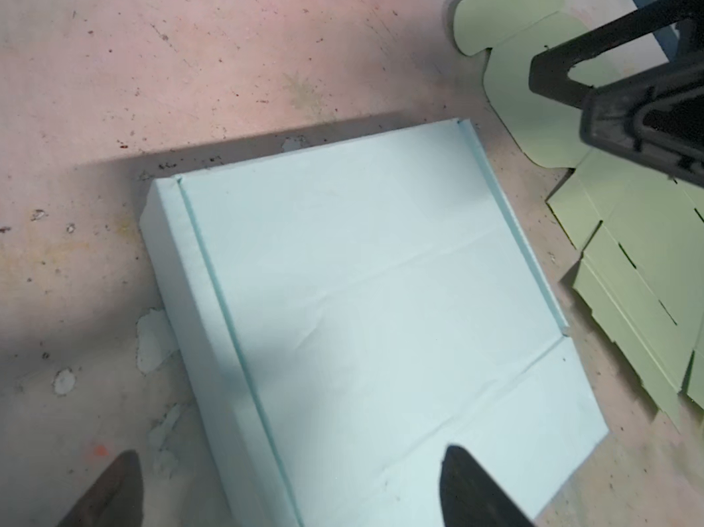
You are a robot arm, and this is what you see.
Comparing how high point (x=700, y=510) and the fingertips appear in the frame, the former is lower.
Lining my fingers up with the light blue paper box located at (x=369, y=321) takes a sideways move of 1.1in to the right.
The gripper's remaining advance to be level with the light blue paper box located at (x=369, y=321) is 2.2in.
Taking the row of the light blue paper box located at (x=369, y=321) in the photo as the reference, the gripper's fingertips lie below it.
